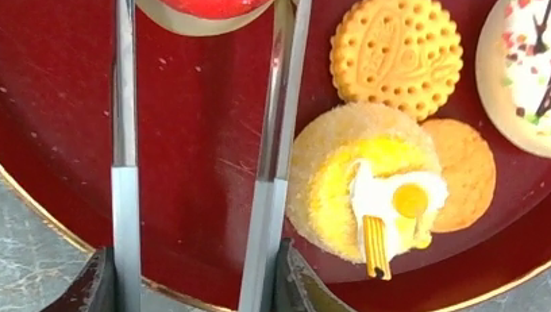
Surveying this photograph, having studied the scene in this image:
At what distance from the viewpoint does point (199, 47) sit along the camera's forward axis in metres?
0.211

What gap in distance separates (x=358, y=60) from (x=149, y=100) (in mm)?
75

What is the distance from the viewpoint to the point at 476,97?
0.235 metres

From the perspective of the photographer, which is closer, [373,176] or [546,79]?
[373,176]

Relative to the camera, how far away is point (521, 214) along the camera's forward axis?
0.784 ft

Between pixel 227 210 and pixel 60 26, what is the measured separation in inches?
3.45

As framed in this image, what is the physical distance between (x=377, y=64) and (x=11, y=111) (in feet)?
0.422

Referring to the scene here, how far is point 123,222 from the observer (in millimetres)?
130

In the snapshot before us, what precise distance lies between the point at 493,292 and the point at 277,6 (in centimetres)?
12.9

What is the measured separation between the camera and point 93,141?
20.1 centimetres

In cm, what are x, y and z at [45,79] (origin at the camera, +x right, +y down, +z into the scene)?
(-8.0, -2.7, 19.7)

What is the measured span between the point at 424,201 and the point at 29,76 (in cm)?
13.7

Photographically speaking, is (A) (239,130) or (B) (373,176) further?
(A) (239,130)

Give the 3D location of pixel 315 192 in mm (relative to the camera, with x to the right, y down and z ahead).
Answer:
(12, 12, 189)

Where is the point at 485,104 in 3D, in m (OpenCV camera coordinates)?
(0.076, -0.018, 0.226)

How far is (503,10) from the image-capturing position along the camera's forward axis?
21.7 centimetres

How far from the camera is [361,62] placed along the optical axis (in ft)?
0.699

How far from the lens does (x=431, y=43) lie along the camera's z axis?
218 mm

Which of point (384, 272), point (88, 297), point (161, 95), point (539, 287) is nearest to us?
point (88, 297)

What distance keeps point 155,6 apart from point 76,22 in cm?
7.4

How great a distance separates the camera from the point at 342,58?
0.213m

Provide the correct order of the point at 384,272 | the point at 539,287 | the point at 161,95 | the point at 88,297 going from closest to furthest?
the point at 88,297 → the point at 384,272 → the point at 161,95 → the point at 539,287
